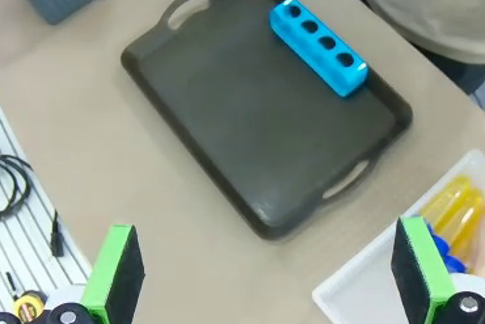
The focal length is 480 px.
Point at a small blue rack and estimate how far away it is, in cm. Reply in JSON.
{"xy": [307, 36], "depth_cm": 69.4}
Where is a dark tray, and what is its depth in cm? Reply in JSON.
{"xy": [281, 143], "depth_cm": 68.5}
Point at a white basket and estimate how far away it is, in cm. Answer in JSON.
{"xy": [359, 301], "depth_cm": 58.7}
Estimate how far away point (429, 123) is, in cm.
68.5
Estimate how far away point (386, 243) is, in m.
0.591
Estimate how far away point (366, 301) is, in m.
0.585
